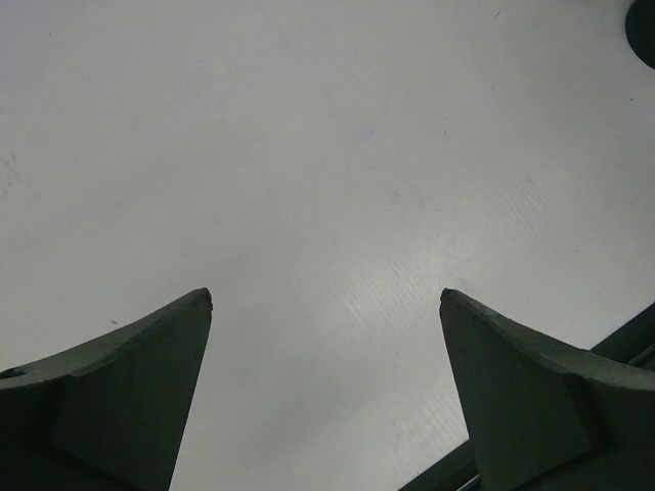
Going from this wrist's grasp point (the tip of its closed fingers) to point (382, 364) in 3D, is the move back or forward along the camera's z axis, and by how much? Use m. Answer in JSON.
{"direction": "forward", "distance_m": 0.229}

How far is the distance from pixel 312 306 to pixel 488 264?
0.587 ft

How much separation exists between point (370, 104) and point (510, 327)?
0.367 metres

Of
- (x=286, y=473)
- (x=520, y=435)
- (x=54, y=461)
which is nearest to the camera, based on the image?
(x=54, y=461)

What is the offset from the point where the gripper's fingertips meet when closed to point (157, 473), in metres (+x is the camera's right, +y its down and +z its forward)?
(-0.043, 0.040, -0.046)

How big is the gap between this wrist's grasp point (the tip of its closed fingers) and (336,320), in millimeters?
240

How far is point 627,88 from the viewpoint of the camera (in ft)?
1.429

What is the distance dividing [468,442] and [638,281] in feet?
0.769

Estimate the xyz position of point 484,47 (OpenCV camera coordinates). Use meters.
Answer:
(0.172, -0.227, 0.442)

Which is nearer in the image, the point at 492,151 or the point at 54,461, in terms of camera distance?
the point at 54,461

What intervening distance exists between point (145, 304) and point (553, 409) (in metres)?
0.379

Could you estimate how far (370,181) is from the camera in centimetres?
41.0

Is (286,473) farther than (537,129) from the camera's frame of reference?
No

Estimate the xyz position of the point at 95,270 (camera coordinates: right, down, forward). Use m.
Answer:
(-0.228, 0.018, 0.388)

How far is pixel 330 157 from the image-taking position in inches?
16.30

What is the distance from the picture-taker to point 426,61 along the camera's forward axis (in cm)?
43.7

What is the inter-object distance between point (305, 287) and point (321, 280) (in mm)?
17

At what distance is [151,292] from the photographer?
1.264 ft

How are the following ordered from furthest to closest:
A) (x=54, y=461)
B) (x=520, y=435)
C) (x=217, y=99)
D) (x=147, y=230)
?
(x=217, y=99), (x=147, y=230), (x=520, y=435), (x=54, y=461)

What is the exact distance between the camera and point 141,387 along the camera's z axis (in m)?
0.095

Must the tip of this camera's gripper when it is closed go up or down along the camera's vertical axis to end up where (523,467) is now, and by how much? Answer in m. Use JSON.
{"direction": "down", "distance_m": 0.030}

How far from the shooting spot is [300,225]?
0.400 metres

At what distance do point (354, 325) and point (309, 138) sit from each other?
7.73 inches

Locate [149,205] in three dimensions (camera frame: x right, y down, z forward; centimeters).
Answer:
(-18.0, -4.7, 40.1)

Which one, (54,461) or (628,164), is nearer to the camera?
(54,461)

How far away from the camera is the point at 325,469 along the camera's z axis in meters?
0.361

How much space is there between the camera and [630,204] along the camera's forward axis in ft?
1.351
